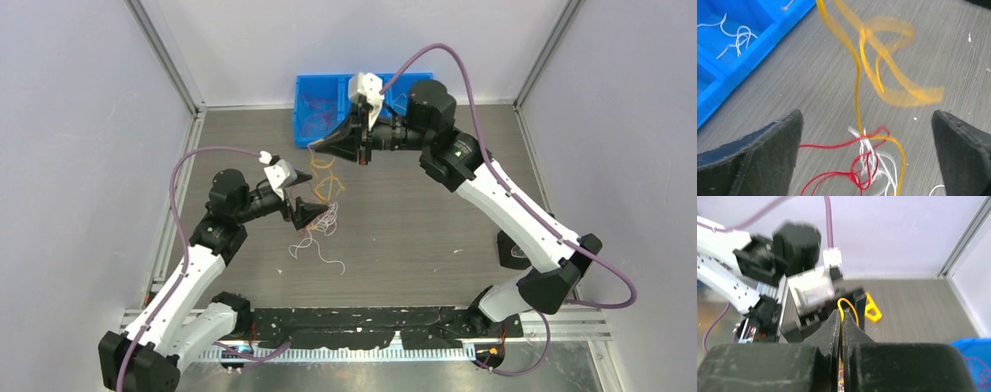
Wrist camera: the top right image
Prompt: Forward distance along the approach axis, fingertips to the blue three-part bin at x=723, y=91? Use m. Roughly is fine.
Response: about 0.18m

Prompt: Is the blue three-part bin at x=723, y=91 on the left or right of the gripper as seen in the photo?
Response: left

